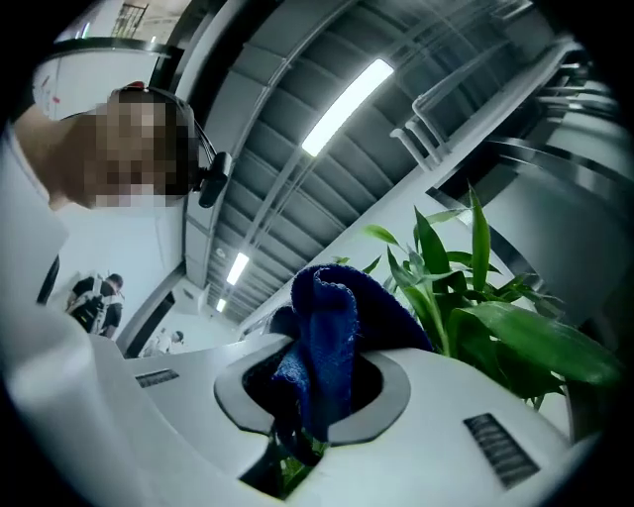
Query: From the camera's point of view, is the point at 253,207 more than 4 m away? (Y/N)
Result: N
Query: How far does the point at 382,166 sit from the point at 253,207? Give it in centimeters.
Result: That's roughly 203.1 cm.
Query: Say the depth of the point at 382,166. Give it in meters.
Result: It's roughly 1.639 m from the lens.
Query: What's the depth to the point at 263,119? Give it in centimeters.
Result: 148.3 cm.
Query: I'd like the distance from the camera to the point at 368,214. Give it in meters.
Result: 1.900 m.
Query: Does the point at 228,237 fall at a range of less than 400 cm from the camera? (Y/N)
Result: Y
